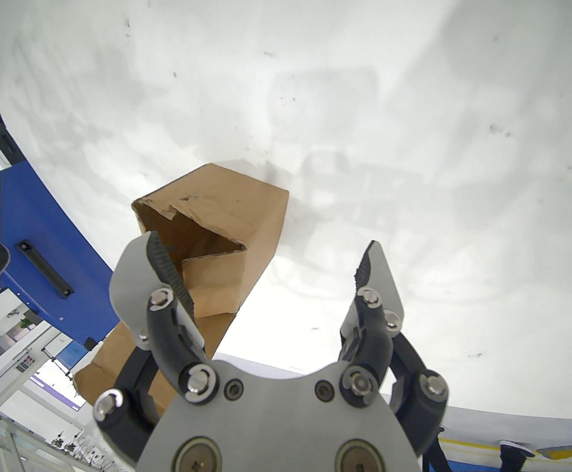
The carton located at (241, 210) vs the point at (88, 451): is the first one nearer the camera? yes
